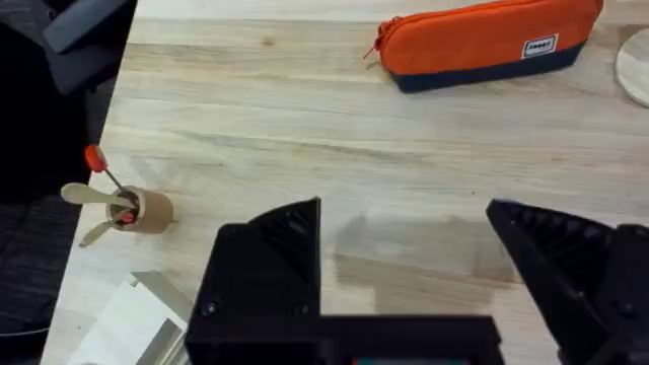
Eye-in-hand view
| distance the bare table @ 335,152 to the orange pouch @ 487,41 | 8.6 inches. |
| deeper object, the point at 116,251 vs the orange pouch @ 487,41 | The point at 116,251. |
| the bare table @ 335,152 depth value | 19.4 inches. |
| the point at 55,285 camera depth | 65.6 inches. |
| the point at 419,179 depth from viewpoint | 18.0 inches. |
| the point at 361,311 distance to camera | 17.3 inches. |
| camera range to the point at 598,88 | 17.2 inches. |
| camera-to-point at 383,244 distance | 17.7 inches. |
